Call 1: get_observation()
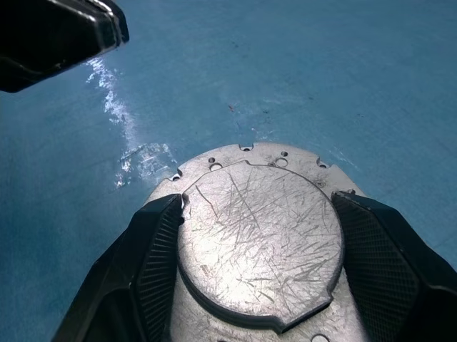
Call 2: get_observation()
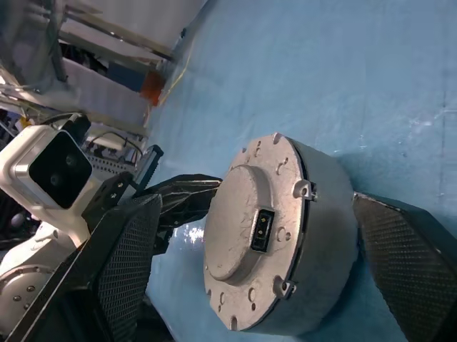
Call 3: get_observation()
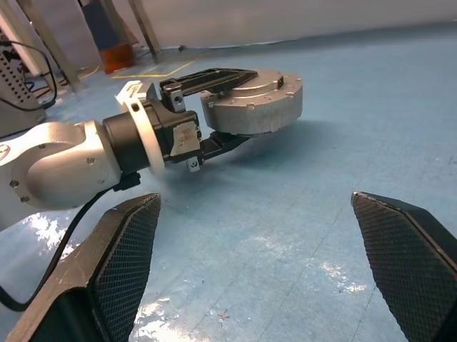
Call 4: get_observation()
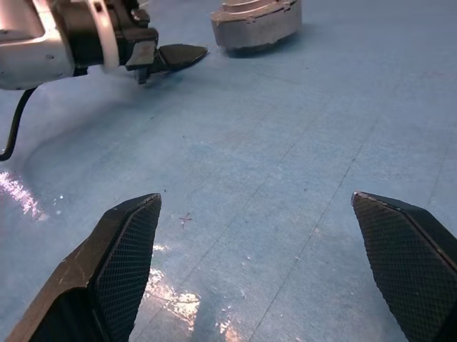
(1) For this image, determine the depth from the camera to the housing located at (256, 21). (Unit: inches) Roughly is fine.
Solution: I'd estimate 11 inches.
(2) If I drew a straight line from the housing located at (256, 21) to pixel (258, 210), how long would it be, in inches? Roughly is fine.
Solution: The distance is about 8 inches.
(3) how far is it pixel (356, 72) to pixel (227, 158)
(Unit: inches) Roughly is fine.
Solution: Approximately 6 inches.
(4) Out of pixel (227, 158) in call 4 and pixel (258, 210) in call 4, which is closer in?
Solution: It's pixel (258, 210) in call 4.
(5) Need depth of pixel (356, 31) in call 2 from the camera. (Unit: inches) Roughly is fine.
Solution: Looks like 7 inches.
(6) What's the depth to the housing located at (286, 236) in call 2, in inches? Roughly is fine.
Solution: About 4 inches from the camera.
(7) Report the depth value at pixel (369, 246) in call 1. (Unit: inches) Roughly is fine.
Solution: It's about 3 inches away.
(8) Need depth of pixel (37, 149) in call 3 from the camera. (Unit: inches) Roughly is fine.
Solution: It's about 7 inches away.
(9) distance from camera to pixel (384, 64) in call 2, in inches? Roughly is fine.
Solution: 6 inches from the camera.
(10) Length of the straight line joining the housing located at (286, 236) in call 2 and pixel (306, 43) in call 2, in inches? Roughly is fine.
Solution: Roughly 7 inches in a straight line.
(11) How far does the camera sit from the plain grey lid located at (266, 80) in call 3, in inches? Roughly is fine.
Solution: 10 inches, roughly.
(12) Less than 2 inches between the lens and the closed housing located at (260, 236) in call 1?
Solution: No
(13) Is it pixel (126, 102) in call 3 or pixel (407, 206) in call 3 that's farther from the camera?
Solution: Pixel (126, 102) in call 3 is further away.
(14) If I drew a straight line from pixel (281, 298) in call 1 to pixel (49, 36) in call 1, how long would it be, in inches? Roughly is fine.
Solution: About 4 inches, straight-line.
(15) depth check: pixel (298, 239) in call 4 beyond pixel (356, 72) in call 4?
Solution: No
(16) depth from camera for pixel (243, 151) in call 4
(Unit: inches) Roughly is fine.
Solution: Roughly 8 inches from the viewpoint.
